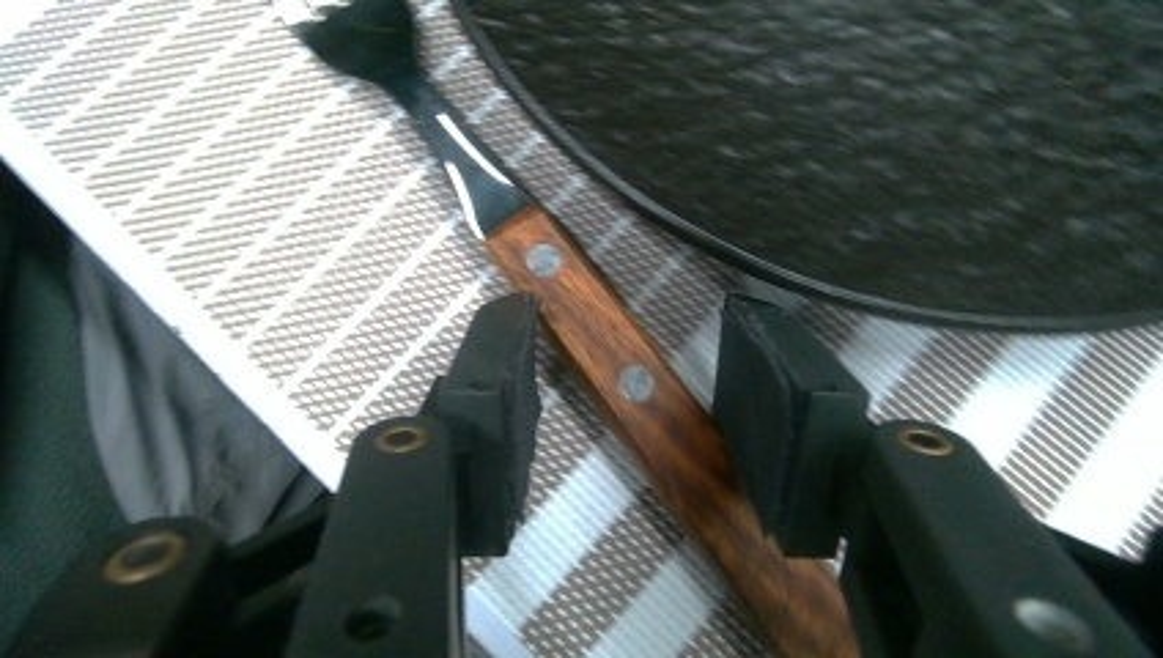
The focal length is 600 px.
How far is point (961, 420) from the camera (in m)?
0.112
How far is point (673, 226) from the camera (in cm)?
9.3
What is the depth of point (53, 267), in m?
0.215
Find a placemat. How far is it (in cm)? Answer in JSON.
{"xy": [207, 206], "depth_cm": 12.0}
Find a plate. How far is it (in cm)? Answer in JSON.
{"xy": [854, 124], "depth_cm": 10.8}
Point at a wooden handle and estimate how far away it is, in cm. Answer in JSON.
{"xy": [618, 366], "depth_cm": 9.1}
